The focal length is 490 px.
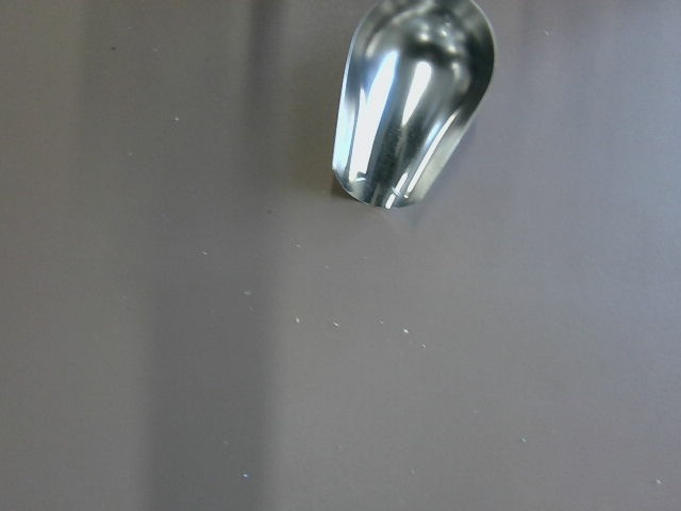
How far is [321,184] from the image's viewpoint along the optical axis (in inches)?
14.37

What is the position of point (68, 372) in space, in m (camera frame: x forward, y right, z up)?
(0.362, -0.202, -0.087)

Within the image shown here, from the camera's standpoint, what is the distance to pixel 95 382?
1.191ft

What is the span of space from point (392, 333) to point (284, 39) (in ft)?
0.761

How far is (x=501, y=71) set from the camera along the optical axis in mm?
367

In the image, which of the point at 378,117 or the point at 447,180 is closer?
the point at 378,117

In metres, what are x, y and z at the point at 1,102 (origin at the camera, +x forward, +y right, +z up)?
(0.360, -0.250, 0.111)

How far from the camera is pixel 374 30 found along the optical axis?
33.3 centimetres

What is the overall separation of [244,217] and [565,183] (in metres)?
0.241

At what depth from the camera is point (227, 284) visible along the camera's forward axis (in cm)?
36.4

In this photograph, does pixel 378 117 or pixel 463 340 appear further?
pixel 463 340

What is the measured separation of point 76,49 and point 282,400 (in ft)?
0.986

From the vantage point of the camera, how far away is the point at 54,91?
0.361 meters

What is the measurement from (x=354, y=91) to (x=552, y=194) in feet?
0.545

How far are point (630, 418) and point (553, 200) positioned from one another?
0.175 m

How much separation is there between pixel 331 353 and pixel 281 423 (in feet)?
0.208

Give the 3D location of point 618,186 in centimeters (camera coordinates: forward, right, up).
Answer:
(36.9, 20.8, 5.0)

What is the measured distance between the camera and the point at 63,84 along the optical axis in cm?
36.1

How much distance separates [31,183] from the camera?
1.184 ft

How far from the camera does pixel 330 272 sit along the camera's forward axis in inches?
14.40
